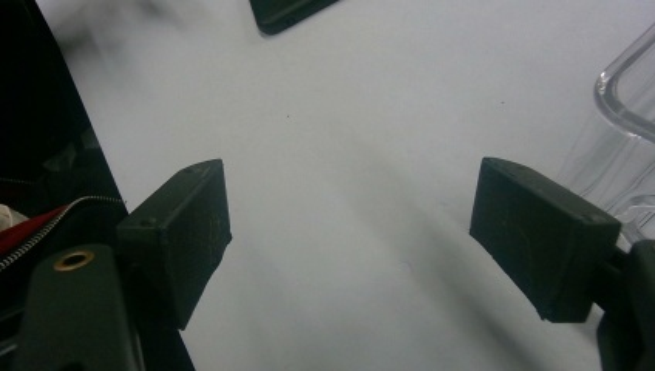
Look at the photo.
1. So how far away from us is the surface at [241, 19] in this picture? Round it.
Somewhere near 25 centimetres.
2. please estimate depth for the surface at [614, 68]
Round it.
The depth is 14 centimetres.
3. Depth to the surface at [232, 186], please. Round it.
19 centimetres, roughly.
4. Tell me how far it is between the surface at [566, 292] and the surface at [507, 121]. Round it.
10 centimetres
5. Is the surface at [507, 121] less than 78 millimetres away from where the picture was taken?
No
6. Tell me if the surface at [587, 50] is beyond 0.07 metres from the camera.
Yes
